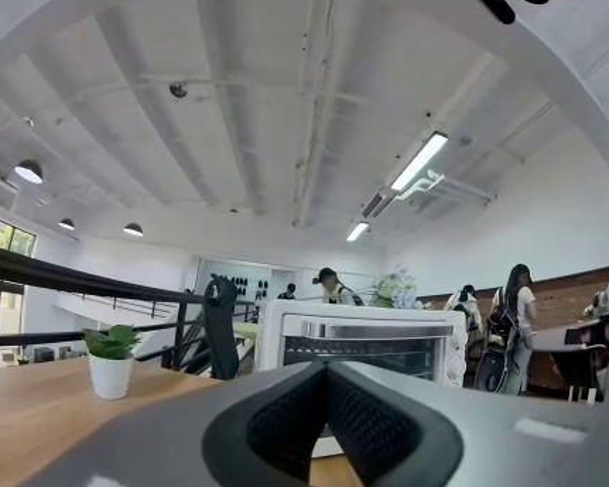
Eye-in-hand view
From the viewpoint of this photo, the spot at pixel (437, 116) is 221.1 centimetres away.
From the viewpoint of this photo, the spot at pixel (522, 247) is 203.4 centimetres away.
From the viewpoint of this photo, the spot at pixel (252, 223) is 619.2 centimetres away.
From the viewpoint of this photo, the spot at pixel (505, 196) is 238.3 centimetres away.
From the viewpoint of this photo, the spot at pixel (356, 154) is 338.5 centimetres away.
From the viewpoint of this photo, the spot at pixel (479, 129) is 205.0 centimetres away.
